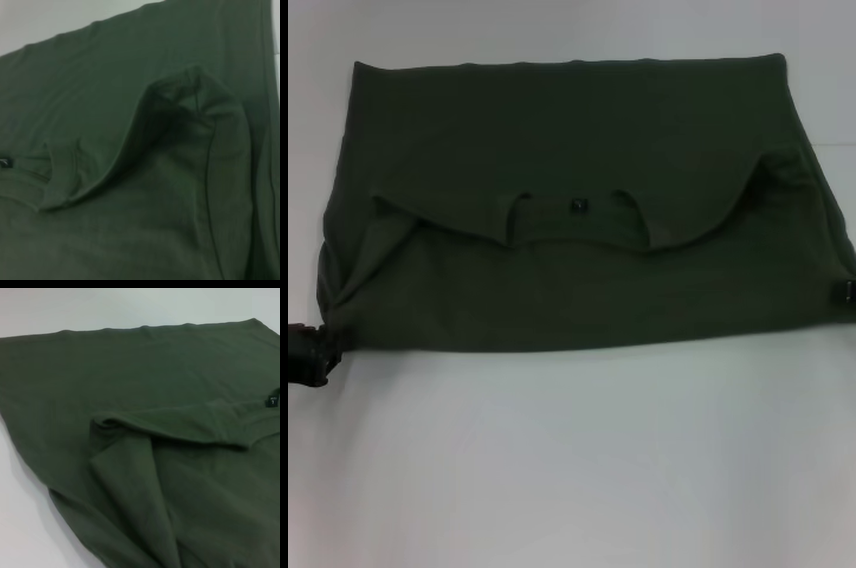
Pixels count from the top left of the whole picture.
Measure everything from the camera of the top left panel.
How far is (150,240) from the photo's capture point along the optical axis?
257 millimetres

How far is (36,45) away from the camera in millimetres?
603

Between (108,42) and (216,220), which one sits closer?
(216,220)

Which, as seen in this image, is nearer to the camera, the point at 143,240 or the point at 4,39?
the point at 143,240

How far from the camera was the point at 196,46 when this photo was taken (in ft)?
1.285

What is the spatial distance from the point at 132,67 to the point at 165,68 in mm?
50

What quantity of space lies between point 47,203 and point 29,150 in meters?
0.097

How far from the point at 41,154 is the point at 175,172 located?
0.567 feet

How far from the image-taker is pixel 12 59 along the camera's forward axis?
0.612 m

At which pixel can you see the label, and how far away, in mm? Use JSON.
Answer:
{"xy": [3, 162], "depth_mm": 414}

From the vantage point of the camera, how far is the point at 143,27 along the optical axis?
476 millimetres

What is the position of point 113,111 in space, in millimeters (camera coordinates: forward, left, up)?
(386, 29, 32)

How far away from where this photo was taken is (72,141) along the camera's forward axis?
0.381 meters

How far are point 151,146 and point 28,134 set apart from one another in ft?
0.612

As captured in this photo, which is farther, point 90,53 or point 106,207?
point 90,53

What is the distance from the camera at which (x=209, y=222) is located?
0.245 m

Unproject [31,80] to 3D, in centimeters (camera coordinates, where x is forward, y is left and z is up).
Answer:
(52.7, 16.0, 8.7)

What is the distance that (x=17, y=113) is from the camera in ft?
1.575
